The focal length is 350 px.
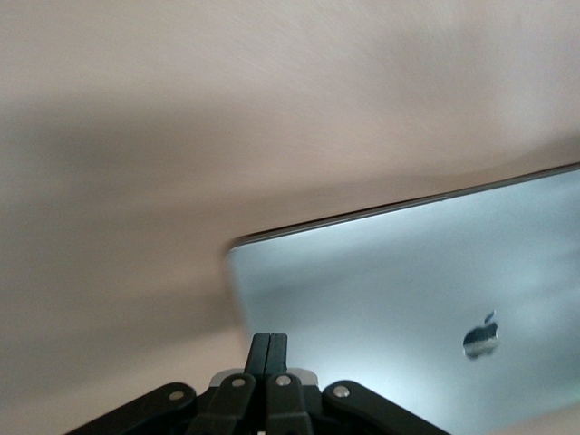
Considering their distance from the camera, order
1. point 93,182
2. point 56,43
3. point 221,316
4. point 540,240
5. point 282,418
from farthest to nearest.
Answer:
point 540,240 → point 221,316 → point 93,182 → point 56,43 → point 282,418

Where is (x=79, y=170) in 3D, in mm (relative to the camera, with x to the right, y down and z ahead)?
(-96, -23, 157)

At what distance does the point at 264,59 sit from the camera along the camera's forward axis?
0.157 metres

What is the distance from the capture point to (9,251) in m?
0.163

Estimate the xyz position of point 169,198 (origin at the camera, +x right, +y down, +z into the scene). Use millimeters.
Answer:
(-60, -11, 171)

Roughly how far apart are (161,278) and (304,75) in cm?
12.5

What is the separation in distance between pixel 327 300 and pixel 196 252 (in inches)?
3.18

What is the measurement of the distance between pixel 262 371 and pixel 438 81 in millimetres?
161

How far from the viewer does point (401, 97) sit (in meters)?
0.177

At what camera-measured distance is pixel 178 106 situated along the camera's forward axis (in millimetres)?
157

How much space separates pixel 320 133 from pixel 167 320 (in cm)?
13.1

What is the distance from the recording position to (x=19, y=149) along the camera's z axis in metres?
0.149

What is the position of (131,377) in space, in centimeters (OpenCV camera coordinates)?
(-9.4, 9.1, 20.2)

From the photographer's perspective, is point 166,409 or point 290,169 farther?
point 290,169

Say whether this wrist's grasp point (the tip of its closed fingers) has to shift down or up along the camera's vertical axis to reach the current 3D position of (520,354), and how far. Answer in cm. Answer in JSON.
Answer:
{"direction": "down", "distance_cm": 3.9}

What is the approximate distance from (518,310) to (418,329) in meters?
0.078

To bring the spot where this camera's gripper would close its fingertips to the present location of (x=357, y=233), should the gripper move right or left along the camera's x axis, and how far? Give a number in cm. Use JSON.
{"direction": "right", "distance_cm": 4.6}

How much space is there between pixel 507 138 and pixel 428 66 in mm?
67

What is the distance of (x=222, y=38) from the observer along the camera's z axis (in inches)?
5.94

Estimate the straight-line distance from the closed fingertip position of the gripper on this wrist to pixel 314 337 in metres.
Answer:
0.057

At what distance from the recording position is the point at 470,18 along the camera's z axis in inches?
6.71

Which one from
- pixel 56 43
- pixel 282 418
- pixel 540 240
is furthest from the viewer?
pixel 540 240

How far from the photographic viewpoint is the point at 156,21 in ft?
0.471

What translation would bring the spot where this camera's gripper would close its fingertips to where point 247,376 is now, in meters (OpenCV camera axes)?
(-0.005, -0.009, -0.044)

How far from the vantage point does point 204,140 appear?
164 millimetres

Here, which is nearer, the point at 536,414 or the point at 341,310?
the point at 341,310

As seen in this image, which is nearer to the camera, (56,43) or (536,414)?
(56,43)
